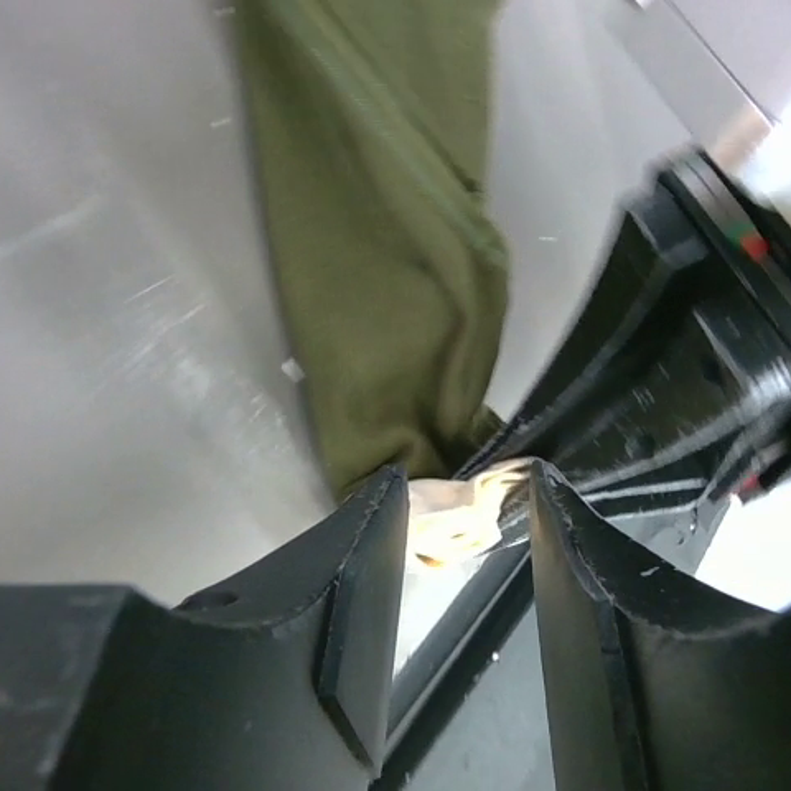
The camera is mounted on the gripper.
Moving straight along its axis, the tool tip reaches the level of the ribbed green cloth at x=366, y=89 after 11.0 cm.
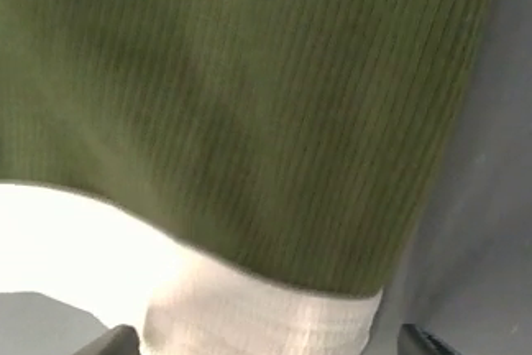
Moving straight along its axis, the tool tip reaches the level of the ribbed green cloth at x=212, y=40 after 3.2 cm.
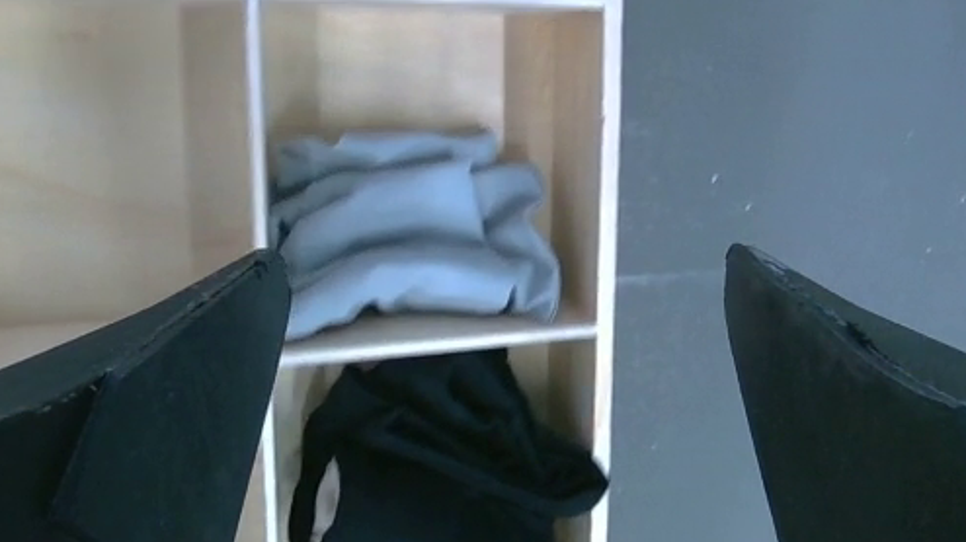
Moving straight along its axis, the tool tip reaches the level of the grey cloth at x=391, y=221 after 6.6 cm.
